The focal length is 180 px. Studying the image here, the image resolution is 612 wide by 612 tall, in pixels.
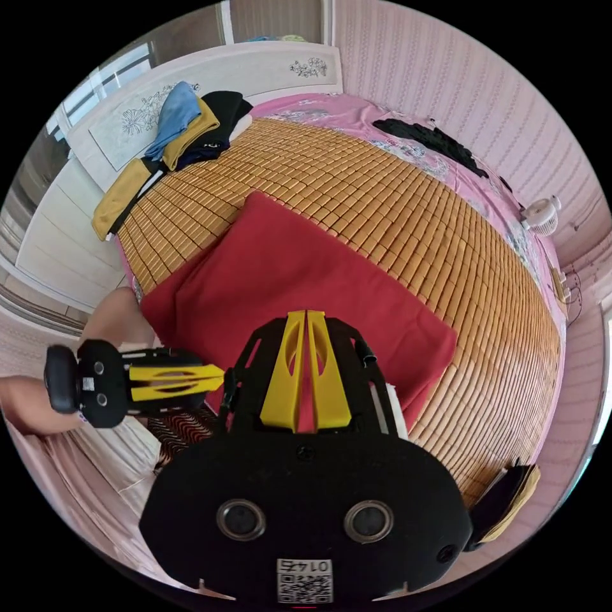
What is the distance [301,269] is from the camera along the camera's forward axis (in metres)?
0.287

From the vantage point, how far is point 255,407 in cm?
6.1

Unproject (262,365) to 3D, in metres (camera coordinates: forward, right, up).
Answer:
(0.079, -0.020, -0.024)

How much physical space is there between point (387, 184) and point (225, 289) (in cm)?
51.7

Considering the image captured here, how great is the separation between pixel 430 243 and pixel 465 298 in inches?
6.19

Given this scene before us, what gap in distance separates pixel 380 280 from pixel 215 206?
42.5 centimetres

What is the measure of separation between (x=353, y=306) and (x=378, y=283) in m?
0.058

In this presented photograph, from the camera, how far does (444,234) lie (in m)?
0.370

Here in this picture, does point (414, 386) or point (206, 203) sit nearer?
point (414, 386)

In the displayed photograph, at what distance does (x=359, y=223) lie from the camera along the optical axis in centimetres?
36.7

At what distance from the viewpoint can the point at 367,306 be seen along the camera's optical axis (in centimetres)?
26.5

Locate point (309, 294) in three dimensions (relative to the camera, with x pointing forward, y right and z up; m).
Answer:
(0.275, 0.005, 0.028)

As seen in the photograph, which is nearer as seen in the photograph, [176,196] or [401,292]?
[401,292]

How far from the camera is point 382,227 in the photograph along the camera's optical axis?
1.205 feet

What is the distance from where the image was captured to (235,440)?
0.151ft

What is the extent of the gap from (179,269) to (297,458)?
15.75 inches

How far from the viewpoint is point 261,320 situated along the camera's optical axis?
0.880ft

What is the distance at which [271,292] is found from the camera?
0.281 meters

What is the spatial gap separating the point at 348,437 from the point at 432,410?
0.346 metres

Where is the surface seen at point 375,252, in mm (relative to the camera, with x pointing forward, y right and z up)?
(348, 144, 124)
